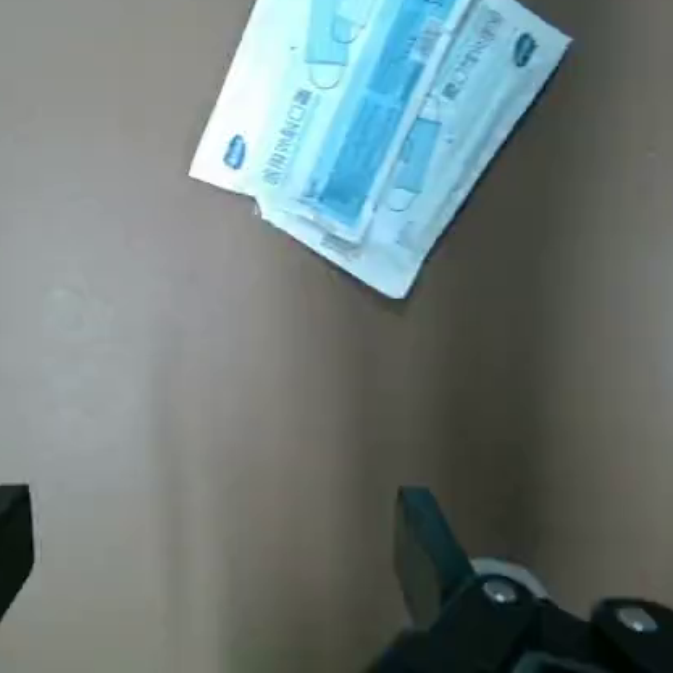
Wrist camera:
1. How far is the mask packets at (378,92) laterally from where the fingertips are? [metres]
right: 0.099 m
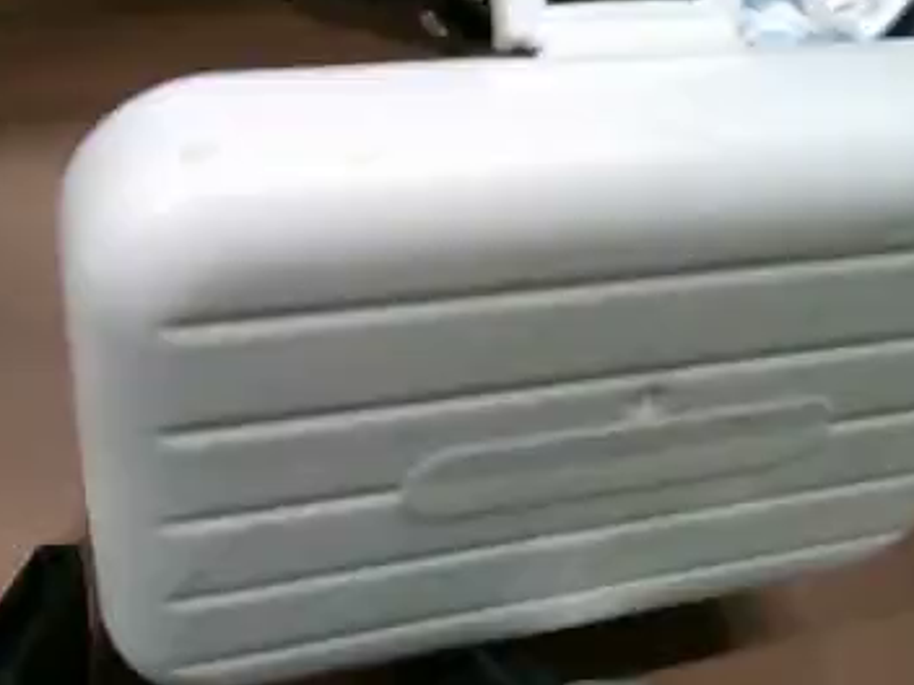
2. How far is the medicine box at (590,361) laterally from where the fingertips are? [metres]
right: 0.035 m
